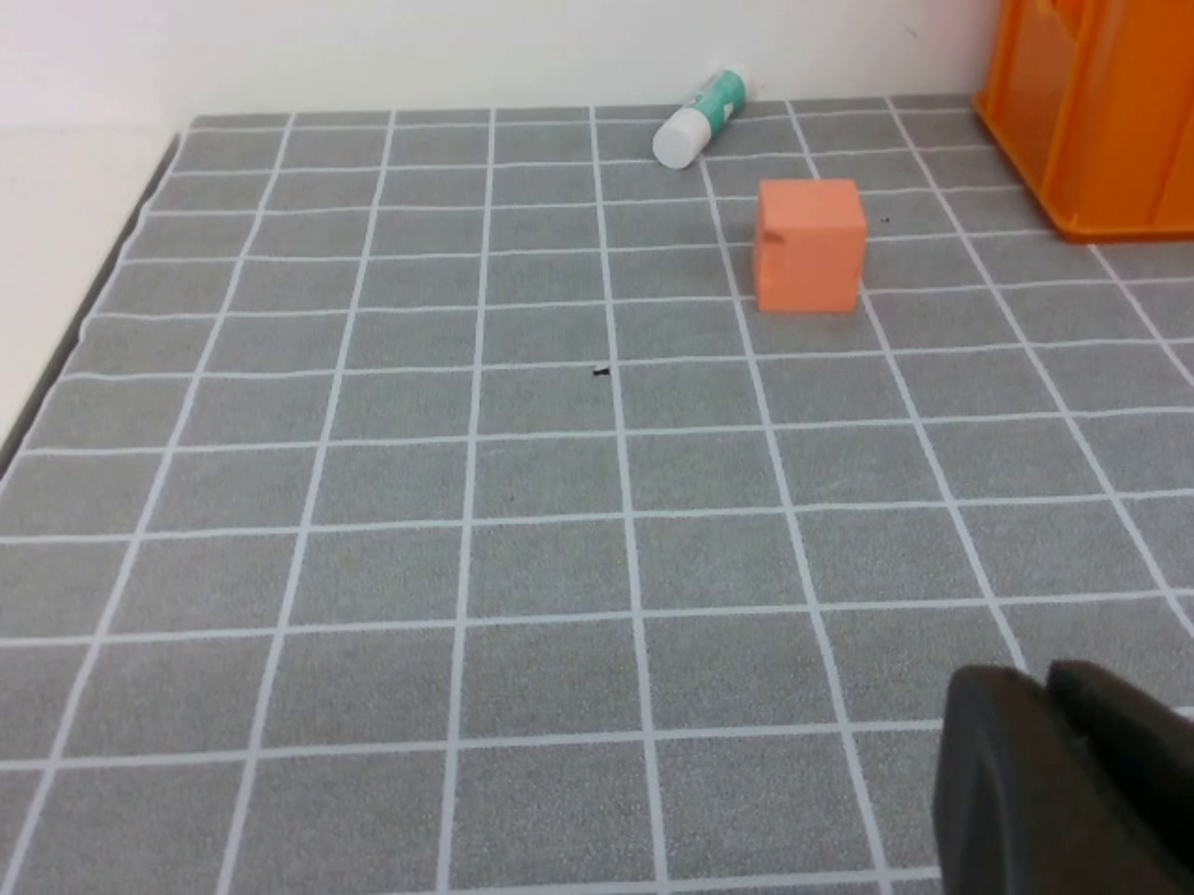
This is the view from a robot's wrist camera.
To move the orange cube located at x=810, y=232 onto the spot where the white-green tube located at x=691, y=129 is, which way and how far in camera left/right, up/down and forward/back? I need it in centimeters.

Left by 3.3 cm, up by 7.2 cm, forward by 11.7 cm

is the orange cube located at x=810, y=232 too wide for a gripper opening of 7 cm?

No

